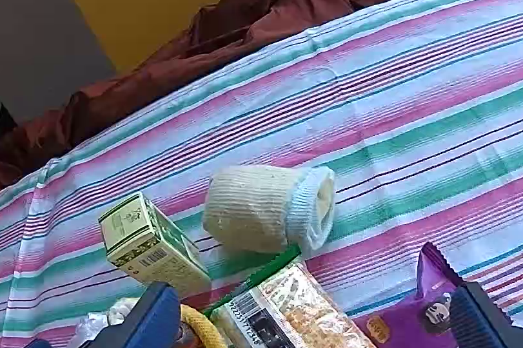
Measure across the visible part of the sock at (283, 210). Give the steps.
Real size ~ 7.5 cm
Edges: (204, 208), (335, 212)
Size in pixels = sqrt((335 - 204)**2 + (212 - 208)**2) = 131 px
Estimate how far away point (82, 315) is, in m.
0.252
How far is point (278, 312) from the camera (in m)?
0.173
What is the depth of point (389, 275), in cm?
20.6
